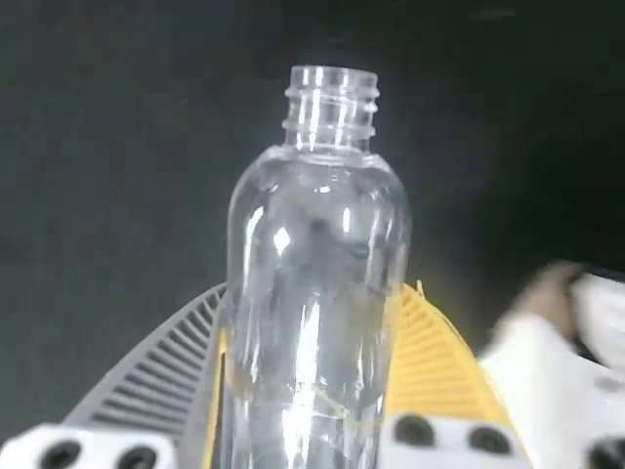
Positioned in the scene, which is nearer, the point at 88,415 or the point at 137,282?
the point at 88,415

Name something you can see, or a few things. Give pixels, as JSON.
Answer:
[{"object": "bottle", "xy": [318, 275]}]

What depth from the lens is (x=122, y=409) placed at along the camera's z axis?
0.100m

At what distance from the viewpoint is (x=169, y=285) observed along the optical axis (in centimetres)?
22.1

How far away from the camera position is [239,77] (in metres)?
0.182

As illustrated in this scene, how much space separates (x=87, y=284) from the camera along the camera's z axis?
228mm

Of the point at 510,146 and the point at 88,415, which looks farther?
the point at 510,146

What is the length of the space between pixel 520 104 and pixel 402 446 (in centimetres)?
13.6

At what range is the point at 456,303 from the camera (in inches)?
7.84

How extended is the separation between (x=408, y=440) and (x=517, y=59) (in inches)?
5.53

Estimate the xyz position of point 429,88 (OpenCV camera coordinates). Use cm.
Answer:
(4.9, -5.4, 17.2)

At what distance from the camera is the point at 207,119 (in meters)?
0.189

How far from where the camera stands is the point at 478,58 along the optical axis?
6.53 inches

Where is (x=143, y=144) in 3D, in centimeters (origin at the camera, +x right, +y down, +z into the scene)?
(-7.0, -3.8, 19.8)

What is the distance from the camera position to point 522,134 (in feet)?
0.565

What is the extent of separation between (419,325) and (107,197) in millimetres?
154

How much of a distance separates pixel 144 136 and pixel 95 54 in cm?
3.8

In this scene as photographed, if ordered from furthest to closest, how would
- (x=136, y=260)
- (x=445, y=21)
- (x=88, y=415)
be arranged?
1. (x=136, y=260)
2. (x=445, y=21)
3. (x=88, y=415)
